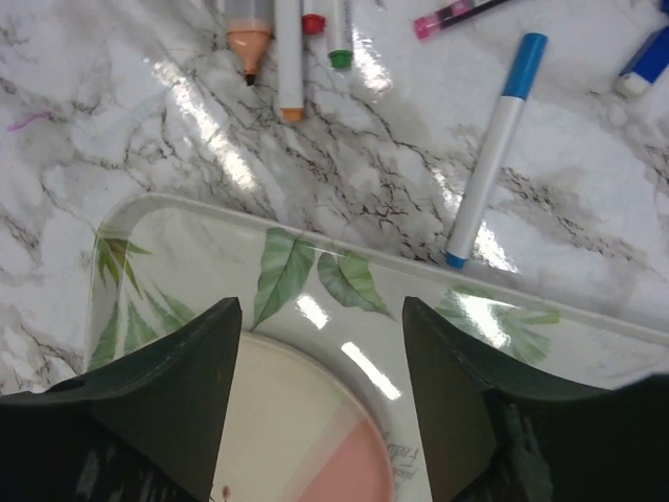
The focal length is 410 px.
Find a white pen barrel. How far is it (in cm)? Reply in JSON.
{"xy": [482, 182], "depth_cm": 21.8}
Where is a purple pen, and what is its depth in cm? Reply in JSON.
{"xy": [429, 25], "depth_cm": 20.1}
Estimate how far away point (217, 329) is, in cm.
11.9
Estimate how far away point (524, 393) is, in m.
0.063
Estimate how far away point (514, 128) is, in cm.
21.0
